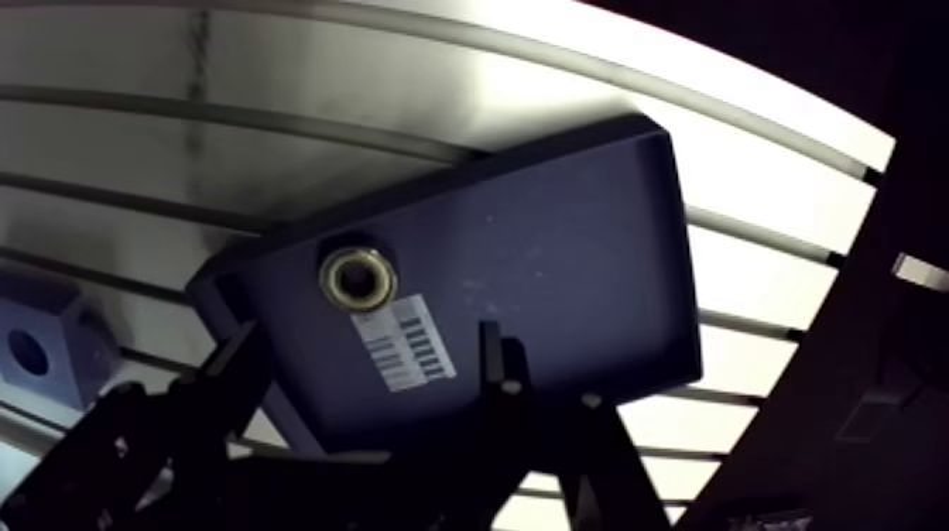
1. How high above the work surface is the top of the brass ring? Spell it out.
two centimetres
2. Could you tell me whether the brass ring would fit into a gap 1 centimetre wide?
no
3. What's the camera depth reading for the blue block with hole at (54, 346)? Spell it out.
twenty-four centimetres
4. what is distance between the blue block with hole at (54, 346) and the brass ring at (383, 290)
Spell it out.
twenty centimetres
